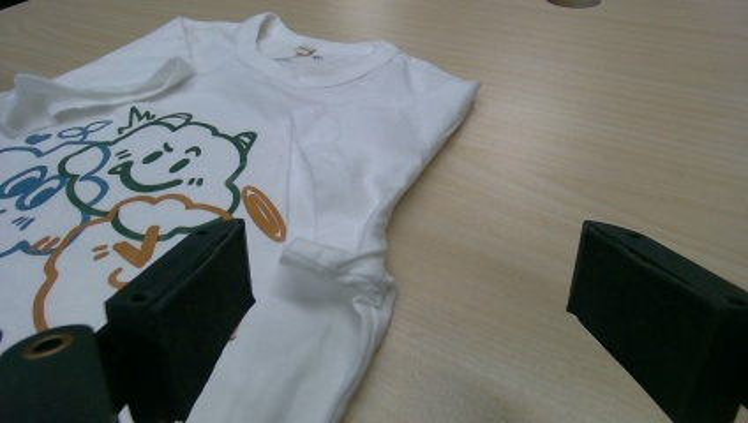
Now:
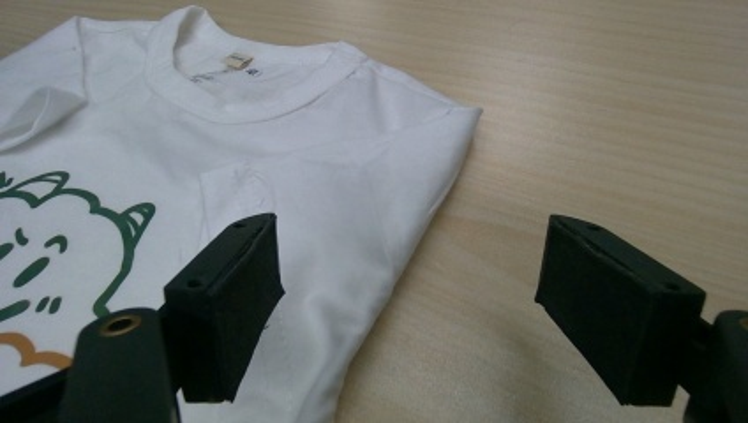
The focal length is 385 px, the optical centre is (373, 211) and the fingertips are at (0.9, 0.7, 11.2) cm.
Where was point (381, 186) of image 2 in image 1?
[413, 120]
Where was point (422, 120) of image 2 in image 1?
[439, 88]
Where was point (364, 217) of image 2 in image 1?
[402, 135]
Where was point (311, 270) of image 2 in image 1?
[368, 164]
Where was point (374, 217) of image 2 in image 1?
[409, 135]
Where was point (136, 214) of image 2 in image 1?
[244, 137]
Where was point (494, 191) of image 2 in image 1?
[492, 133]
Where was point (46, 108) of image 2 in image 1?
[176, 72]
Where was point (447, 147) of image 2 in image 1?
[456, 100]
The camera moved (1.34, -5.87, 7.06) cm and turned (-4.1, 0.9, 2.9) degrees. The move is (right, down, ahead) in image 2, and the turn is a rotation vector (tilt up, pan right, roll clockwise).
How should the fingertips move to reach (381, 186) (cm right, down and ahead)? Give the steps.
Same point in image 1: (413, 120)
Lens distortion: small
Without the rotation = (413, 120) rotated by (4.1, -0.9, -2.9) degrees = (402, 89)
Disparity in y = 89 - 186 = -97 px
Pixels from centre = 89 - 211 = -122 px
Depth = (focal length * move down - pixels from centre * move ahead) / disparity = (385 * (-5.87) - (-122) * 7.06) / (-97) = (-2259.95 - (-861.32)) / (-97) = -1398.63 / (-97) = 14.4 cm
Right of the camera = (x - centre x) * depth / focal length = (381 - 373) * 14.4 / 385 = 0.3 cm
Down from the camera = (y - centre y) * depth / focal length = (186 - 211) * 14.4 / 385 = -0.9 cm
Offset = (right, down, depth) - fingertips = (0.3, -0.9, 14.4) - (0.9, 0.7, 11.2) = (-0.6, -1.6, 3.2) cm
Between the fingers? no
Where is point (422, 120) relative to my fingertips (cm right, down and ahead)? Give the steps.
Same point in image 1: (439, 88)
Lens distortion: small
Without the rotation = (439, 88) rotated by (4.1, -0.9, -2.9) degrees = (427, 54)
Disparity in y = 54 - 120 = -66 px
Pixels from centre = 54 - 211 = -157 px
Depth = (focal length * move down - pixels from centre * move ahead) / disparity = (385 * (-5.87) - (-157) * 7.06) / (-66) = (-2259.95 - (-1108.42)) / (-66) = -1151.53 / (-66) = 17.4 cm
Right of the camera = (x - centre x) * depth / focal length = (422 - 373) * 17.4 / 385 = 2.2 cm
Down from the camera = (y - centre y) * depth / focal length = (120 - 211) * 17.4 / 385 = -4.1 cm
Offset = (right, down, depth) - fingertips = (2.2, -4.1, 17.4) - (0.9, 0.7, 11.2) = (1.3, -4.8, 6.2) cm
Between the fingers? no
